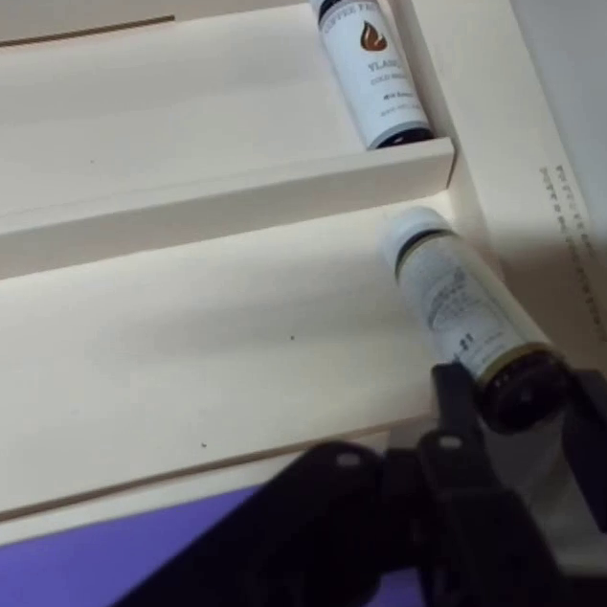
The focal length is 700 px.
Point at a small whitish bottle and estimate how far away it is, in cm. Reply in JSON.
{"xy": [467, 301], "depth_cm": 18.3}
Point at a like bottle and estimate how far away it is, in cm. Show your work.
Position in the image: (373, 70)
Endpoints: (335, 78), (400, 51)
Apparent span = √((400 − 335)² + (78 − 51)²) = 70 px
True span ≈ 2.5 cm
Depth = focal length × true span / apparent span = 700 × 2.5 / 70 = 25.0 cm
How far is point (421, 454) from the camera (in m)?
0.12
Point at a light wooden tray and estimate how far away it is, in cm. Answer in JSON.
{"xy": [534, 115], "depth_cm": 23.9}
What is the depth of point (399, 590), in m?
0.22
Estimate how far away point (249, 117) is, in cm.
25.5
